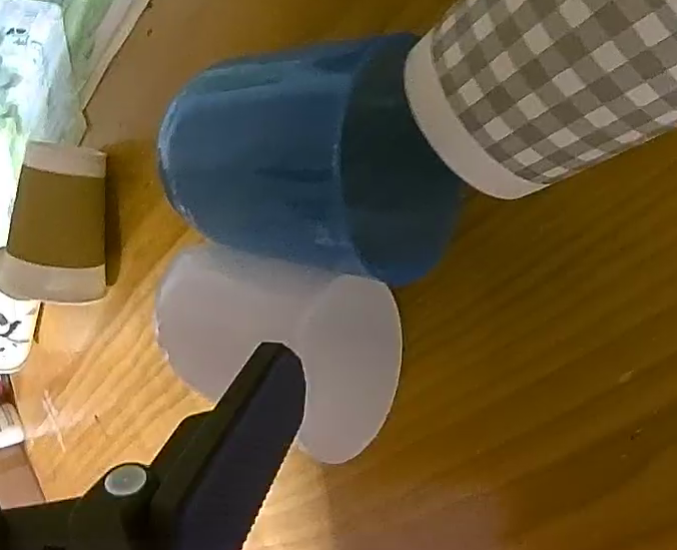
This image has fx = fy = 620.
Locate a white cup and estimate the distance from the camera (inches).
<354, 363>, 8.2 inches
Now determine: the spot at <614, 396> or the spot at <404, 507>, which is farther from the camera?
spot at <404, 507>
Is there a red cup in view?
nope
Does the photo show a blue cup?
yep
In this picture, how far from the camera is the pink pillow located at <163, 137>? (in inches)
not in this picture
